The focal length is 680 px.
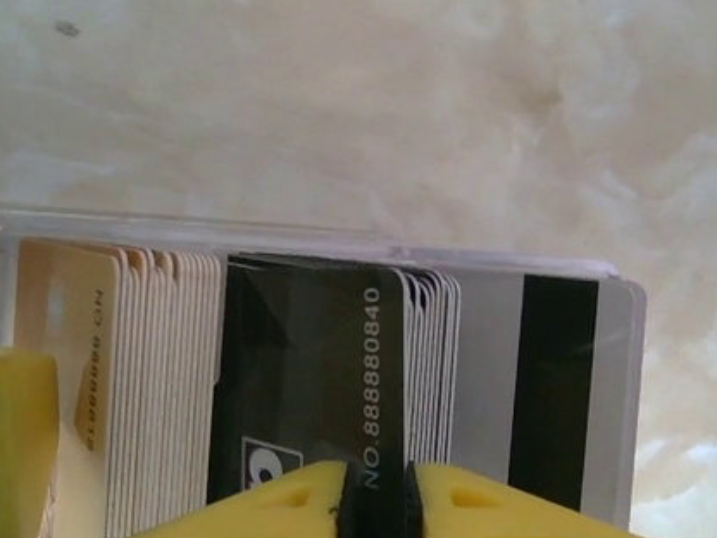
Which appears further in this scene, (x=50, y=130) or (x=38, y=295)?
(x=50, y=130)

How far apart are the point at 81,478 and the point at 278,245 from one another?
2.90 inches

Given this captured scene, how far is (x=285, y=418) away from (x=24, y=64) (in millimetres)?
101

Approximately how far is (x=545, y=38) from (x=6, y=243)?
142mm

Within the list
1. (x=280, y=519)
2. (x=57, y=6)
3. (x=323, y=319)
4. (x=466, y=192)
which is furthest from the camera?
(x=466, y=192)

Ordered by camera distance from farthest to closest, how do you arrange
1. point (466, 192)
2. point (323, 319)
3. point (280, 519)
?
point (466, 192), point (323, 319), point (280, 519)

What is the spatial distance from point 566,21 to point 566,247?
6.2 cm

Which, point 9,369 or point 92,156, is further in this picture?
point 92,156

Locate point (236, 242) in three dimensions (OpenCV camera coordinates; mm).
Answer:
(-28, -6, 161)

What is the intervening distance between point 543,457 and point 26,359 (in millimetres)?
81

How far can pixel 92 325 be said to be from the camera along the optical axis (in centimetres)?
10.4

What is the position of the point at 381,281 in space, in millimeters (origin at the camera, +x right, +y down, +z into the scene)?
(3, 2, 95)

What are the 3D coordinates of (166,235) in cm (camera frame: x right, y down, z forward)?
(-4.4, -0.8, 15.6)

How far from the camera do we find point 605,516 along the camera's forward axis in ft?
0.367

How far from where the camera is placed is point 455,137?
0.174m

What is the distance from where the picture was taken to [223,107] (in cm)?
15.8

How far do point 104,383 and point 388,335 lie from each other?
43 mm

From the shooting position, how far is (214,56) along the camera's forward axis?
0.156m

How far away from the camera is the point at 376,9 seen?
0.543 feet

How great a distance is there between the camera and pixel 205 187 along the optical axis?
0.158 m

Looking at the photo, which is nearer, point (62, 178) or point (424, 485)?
point (424, 485)

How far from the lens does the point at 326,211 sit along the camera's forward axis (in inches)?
6.53

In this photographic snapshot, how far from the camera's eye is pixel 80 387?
0.345ft
